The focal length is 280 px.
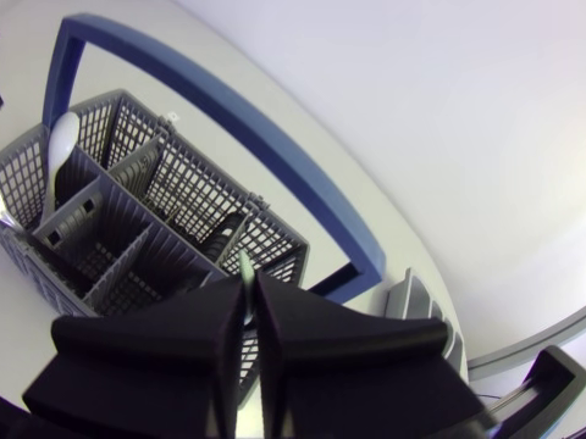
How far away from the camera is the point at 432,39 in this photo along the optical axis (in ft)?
1.539

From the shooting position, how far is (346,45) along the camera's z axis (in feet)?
1.826

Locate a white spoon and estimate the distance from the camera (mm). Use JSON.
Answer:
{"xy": [61, 139], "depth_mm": 131}

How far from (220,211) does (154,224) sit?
3.31 inches

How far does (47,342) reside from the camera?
149mm

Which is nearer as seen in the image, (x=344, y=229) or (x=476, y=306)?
(x=344, y=229)

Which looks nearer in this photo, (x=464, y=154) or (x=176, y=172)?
(x=176, y=172)

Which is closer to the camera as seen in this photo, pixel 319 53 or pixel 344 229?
pixel 344 229

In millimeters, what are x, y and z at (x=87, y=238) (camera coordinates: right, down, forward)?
(-162, 17, 177)

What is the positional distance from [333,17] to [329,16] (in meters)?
0.012

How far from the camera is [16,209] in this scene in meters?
0.138

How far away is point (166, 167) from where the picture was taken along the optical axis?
224 mm

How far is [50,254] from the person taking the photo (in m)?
0.119

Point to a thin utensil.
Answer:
(244, 261)

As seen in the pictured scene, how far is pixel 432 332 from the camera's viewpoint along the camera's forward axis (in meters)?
0.043

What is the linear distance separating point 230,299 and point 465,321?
1.075 metres

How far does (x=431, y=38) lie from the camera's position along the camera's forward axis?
46.9cm

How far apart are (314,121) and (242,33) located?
31.7 cm

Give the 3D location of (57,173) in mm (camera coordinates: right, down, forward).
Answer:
(-171, -32, 148)
